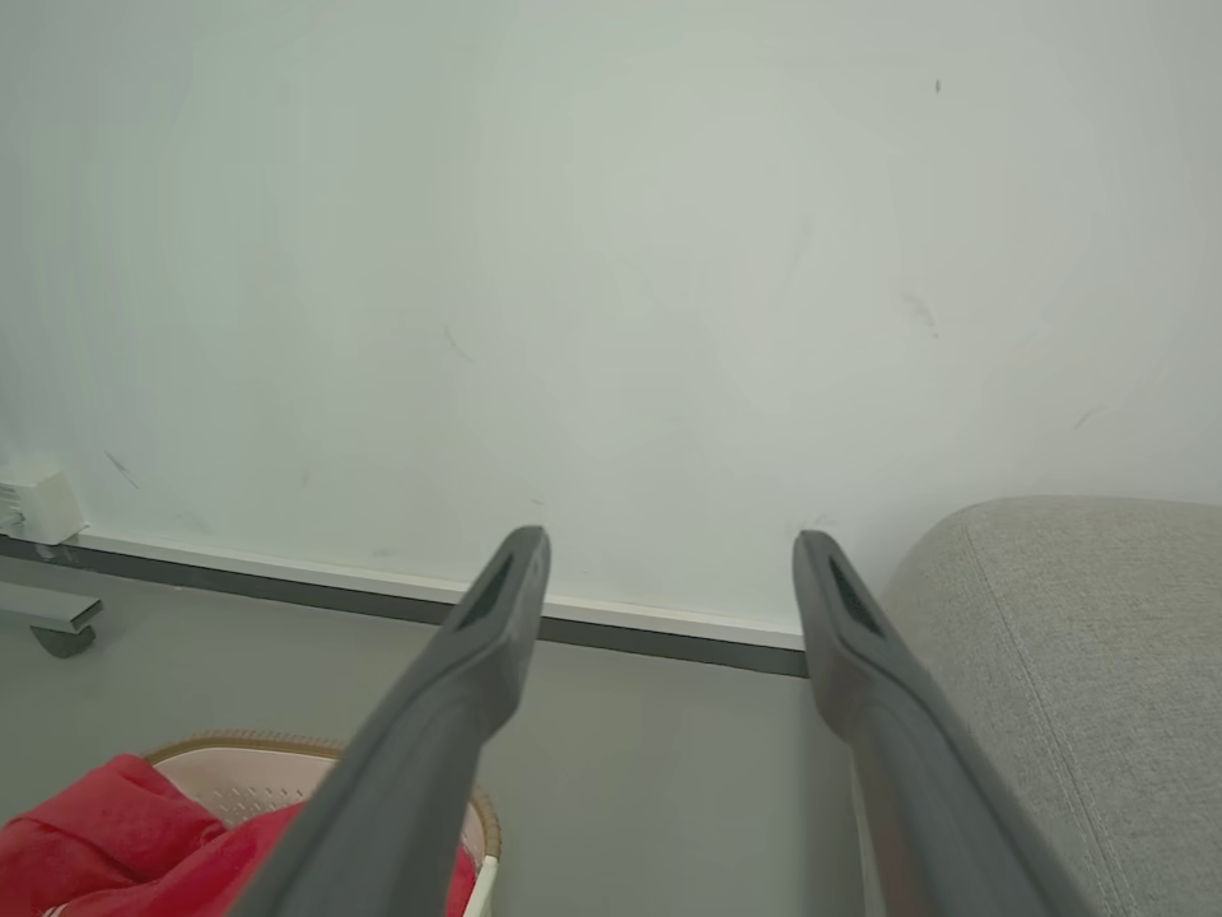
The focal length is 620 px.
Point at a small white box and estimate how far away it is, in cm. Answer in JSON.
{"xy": [28, 488], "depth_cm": 73.3}
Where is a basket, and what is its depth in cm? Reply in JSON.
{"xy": [250, 772], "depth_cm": 46.7}
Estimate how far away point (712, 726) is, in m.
0.68
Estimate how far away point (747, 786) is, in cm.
61.6
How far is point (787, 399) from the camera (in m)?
0.58
